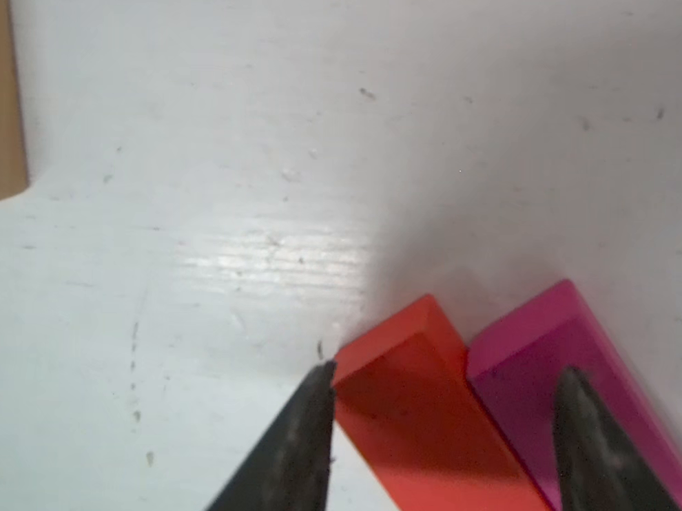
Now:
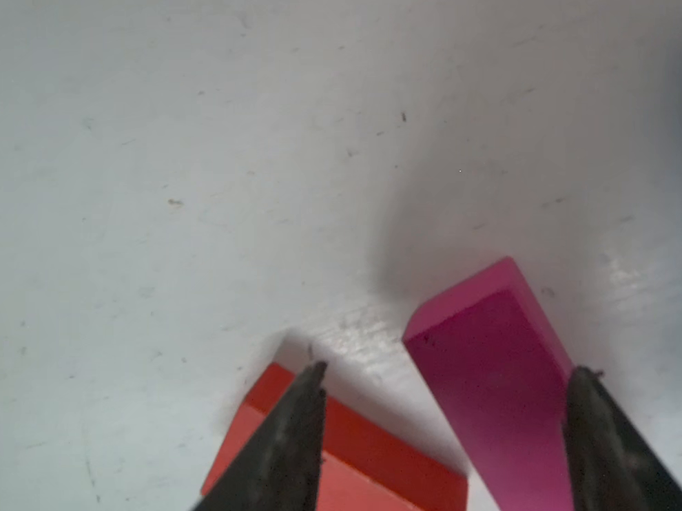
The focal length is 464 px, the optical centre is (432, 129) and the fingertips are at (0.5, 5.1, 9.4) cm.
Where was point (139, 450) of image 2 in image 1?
[204, 333]
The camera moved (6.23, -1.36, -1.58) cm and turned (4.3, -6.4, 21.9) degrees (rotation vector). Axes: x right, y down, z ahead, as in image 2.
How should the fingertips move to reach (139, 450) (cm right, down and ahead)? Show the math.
Same point in image 1: (204, 333)
Lens distortion: small
Corrected for the turn = (204, 333) rotated by (-4.3, 6.4, -21.9) degrees = (354, 429)
Parallax in x = 354 - 139 = 215 px
Pixels from centre = 354 - 432 = -78 px
Depth = (focal length · move right - pixels from centre · move ahead) / parallax = (464 · 6.23 - (-78) · (-1.58)) / 215 = (2890.72 - 123.24) / 215 = 2767.48 / 215 = 12.9 cm
Right of the camera ≈ -8.2 cm
Down from the camera ≈ 8.3 cm
Offset = (right, down, depth) - fingertips = (-8.2, 8.3, 12.9) - (0.5, 5.1, 9.4) = (-8.7, 3.2, 3.5) cm
Between the fingers? no
